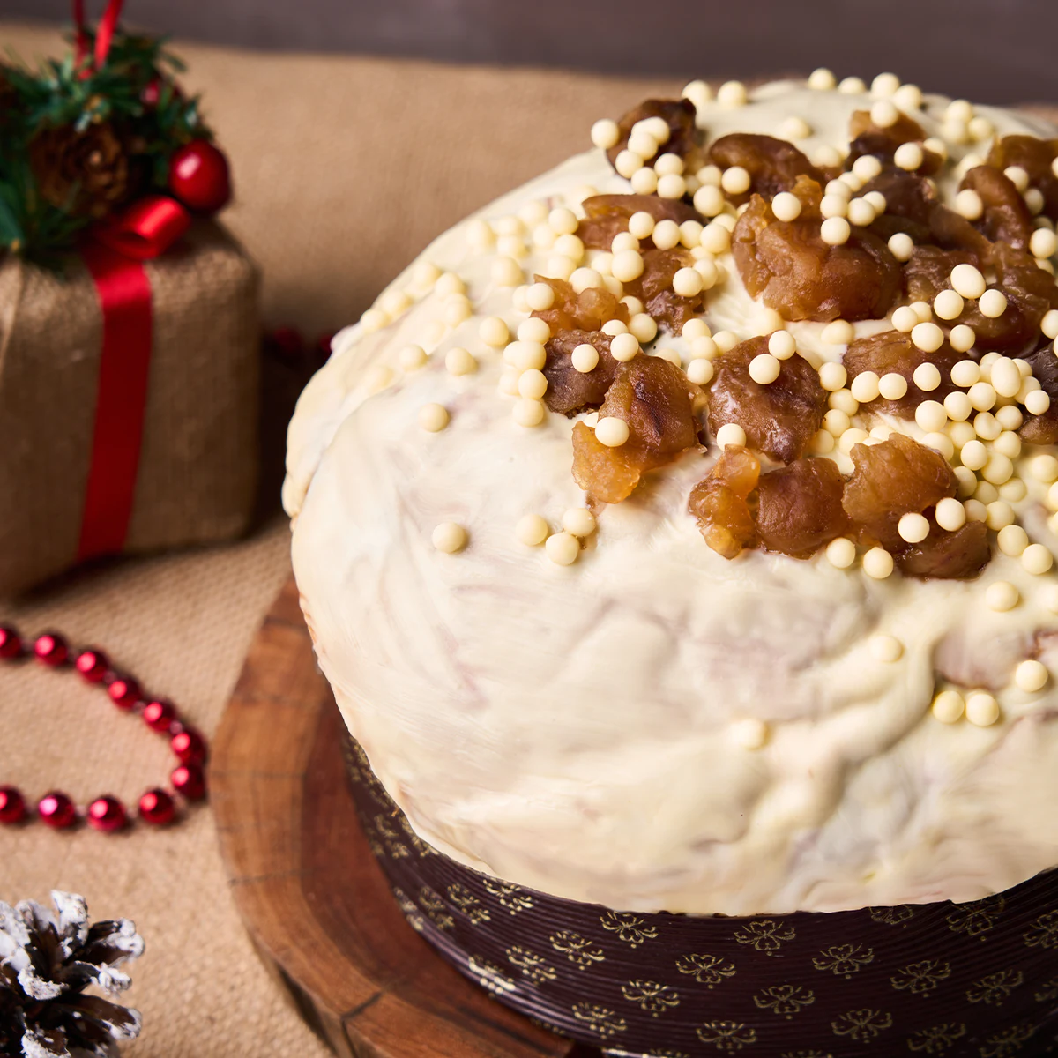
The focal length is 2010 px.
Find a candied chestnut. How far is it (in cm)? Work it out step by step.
Position in the image: (811, 264)
Opposite edges: (733, 232), (894, 300)
Size in the image = √((894 − 733)² + (300 − 232)²) = 175 px
Actual size ≈ 3.3 cm
Depth = focal length × actual size ÷ size in the image = 2010 × 3.3 ÷ 175 = 37.9 cm
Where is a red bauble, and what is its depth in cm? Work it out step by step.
Position in the image: (200, 176)
Opposite edges: (187, 144), (213, 212)
Size in the image = √((213 − 187)² + (212 − 144)²) = 73 px
Actual size ≈ 1.8 cm
Depth = focal length × actual size ÷ size in the image = 2010 × 1.8 ÷ 73 = 49.6 cm
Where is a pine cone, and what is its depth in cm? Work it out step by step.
Position in the image: (81, 168)
Opposite edges: (31, 142), (129, 195)
Size in the image = √((129 − 31)² + (195 − 142)²) = 111 px
Actual size ≈ 2.7 cm
Depth = focal length × actual size ÷ size in the image = 2010 × 2.7 ÷ 111 = 48.9 cm
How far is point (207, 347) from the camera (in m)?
0.506
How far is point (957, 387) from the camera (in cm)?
36.9
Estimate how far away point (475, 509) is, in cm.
36.6
